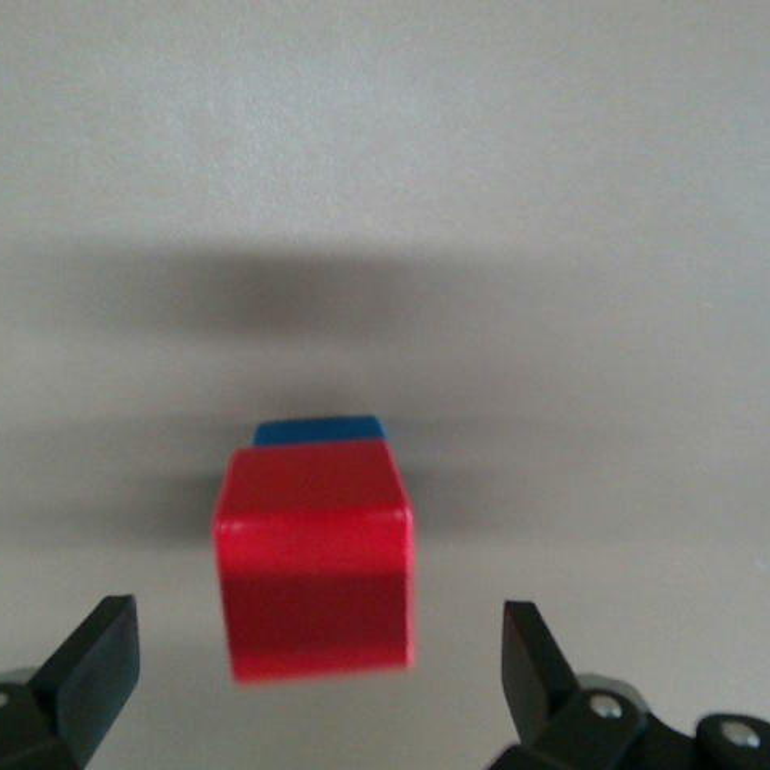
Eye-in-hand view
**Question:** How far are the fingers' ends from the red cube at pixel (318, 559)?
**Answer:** 1.9 cm

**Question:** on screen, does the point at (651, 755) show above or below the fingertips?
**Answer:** below

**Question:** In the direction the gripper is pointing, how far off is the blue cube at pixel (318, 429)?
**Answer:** 8.0 cm

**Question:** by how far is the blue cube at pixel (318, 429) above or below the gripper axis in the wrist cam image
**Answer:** up 3.5 cm

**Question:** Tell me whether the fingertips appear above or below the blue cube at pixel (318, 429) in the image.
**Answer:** below

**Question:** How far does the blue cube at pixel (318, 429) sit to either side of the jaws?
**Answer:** left 0.7 cm

